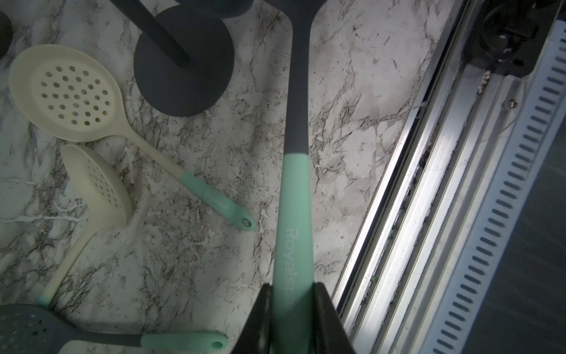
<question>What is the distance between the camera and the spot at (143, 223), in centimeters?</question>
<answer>25.4</answer>
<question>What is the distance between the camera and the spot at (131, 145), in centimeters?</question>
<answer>25.8</answer>
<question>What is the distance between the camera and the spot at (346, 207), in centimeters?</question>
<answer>23.7</answer>
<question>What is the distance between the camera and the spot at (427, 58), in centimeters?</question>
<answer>23.4</answer>
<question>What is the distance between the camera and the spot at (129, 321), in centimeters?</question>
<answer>25.3</answer>
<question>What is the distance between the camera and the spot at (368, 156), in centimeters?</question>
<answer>23.6</answer>
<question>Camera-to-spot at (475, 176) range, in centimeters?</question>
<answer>22.5</answer>
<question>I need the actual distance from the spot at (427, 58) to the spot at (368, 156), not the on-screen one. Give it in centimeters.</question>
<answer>12.9</answer>
